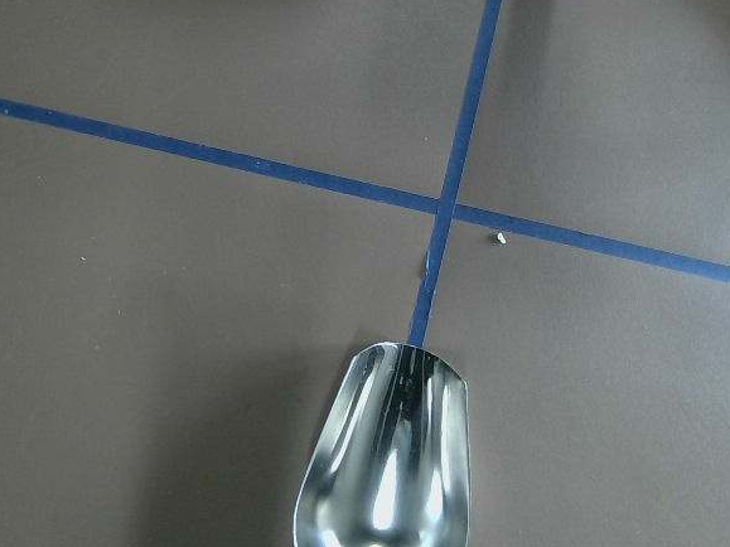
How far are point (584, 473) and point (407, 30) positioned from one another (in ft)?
0.990

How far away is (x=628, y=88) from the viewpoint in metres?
0.378

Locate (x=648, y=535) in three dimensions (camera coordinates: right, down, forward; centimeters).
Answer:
(17.5, 16.2, 36.3)

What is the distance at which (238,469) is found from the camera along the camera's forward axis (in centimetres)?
35.9

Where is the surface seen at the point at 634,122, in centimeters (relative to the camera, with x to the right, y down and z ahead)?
(17.4, -9.8, 37.7)

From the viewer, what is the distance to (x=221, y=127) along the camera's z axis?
370 mm

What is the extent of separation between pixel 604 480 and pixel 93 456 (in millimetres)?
315

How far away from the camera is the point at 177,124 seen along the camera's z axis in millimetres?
370

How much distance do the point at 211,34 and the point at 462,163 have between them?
0.596 ft

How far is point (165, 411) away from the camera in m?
0.360

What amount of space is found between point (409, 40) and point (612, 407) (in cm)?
26.6

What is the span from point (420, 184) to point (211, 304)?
0.152 meters

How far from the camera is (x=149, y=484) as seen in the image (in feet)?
1.172

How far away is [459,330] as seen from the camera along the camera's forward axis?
36.7cm

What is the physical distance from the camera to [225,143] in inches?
14.56

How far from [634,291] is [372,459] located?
19.5cm

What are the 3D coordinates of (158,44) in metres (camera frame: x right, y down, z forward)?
(-0.133, -0.147, 0.372)

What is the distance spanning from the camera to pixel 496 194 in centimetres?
37.2
